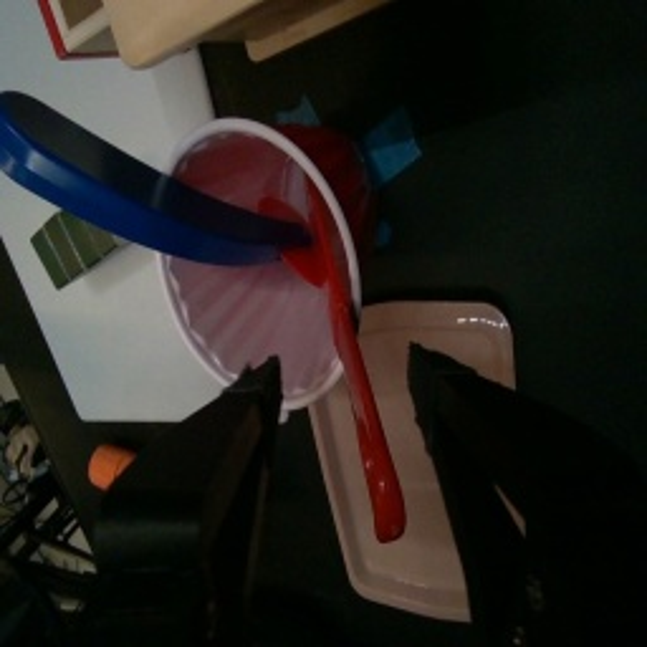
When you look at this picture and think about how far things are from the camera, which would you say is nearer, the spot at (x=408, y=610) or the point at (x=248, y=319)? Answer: The point at (x=248, y=319)
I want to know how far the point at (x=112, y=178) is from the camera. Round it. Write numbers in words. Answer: Five inches
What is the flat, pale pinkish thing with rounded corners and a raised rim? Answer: It looks like a shallow tray or plate.
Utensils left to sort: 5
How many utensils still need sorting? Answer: 5 utensils
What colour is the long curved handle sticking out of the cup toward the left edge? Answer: That handle is blue.
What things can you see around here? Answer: A cup, utensils, a tray, a white board, a green block and an orange object
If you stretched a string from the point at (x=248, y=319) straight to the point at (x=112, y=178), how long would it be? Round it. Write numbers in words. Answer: Four inches
